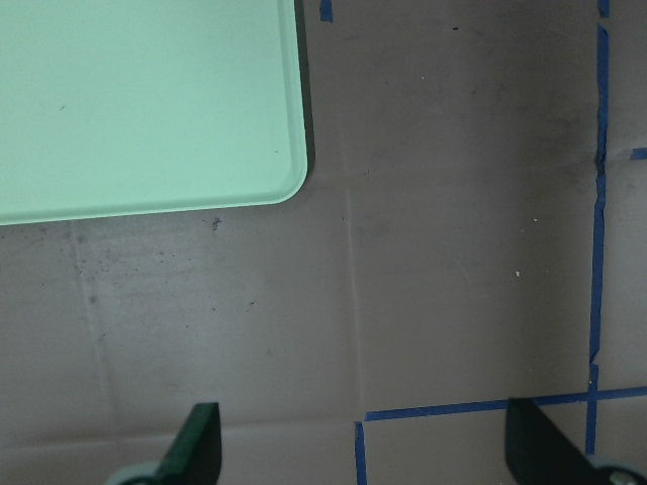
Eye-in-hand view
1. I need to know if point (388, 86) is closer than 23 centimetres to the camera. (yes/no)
No
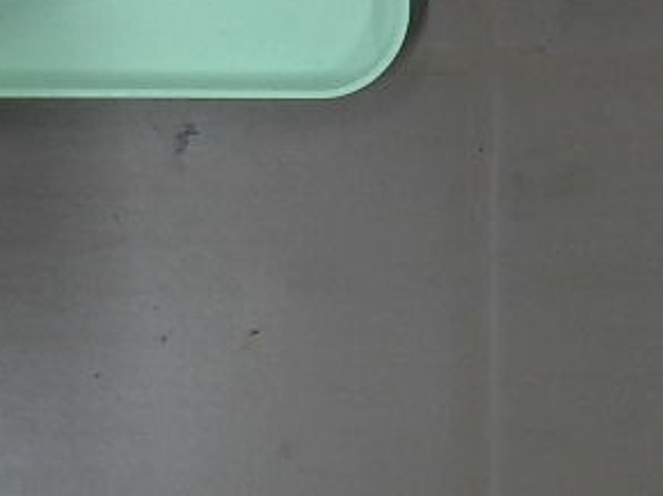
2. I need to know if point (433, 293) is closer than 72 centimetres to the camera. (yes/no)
Yes
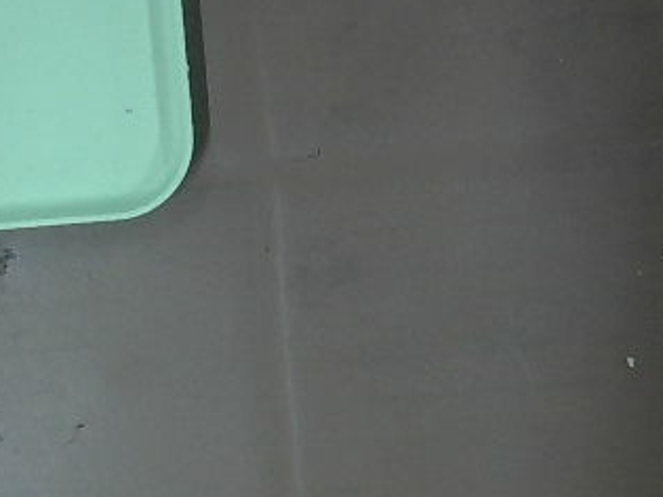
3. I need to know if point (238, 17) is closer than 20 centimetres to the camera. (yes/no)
No
